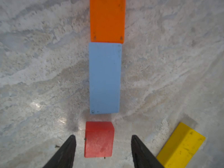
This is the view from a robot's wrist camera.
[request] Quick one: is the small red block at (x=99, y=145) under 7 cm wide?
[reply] Yes
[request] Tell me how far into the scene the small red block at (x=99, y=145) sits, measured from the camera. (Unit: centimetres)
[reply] 9.7 cm
